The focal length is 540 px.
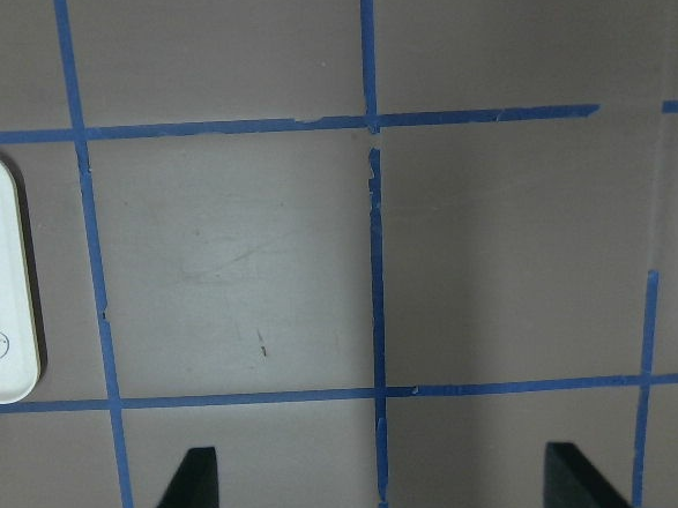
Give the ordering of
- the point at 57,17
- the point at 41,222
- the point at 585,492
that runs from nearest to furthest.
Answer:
the point at 585,492 < the point at 57,17 < the point at 41,222

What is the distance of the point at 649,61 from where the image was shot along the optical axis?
17.18 inches

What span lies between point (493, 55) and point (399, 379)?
28.6 centimetres

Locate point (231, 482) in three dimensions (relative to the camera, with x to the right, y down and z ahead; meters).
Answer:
(-0.101, 0.215, 0.501)

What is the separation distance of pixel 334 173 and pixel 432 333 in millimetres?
165

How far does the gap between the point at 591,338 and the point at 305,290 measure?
25.9 cm

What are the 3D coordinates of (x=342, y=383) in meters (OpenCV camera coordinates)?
(0.003, 0.118, 0.484)

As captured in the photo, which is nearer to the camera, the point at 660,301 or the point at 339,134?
the point at 339,134

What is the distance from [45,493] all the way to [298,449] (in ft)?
0.81

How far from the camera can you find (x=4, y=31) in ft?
1.40

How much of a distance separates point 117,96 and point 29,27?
0.278ft

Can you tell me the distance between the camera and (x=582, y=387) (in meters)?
0.49

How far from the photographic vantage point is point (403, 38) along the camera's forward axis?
1.414 feet

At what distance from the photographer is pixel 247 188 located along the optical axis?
0.45m

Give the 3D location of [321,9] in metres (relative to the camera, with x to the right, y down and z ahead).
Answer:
(-0.014, -0.193, 0.426)

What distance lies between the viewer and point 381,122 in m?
0.44

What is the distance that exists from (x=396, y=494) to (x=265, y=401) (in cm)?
15.6

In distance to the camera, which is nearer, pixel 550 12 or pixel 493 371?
pixel 550 12

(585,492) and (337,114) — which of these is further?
(337,114)

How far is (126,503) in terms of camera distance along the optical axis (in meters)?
0.50

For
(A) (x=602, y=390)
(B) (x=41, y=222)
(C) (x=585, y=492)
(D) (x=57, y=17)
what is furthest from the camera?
(A) (x=602, y=390)

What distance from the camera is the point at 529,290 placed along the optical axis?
0.47 meters

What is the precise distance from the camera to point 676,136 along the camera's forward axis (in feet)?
1.47
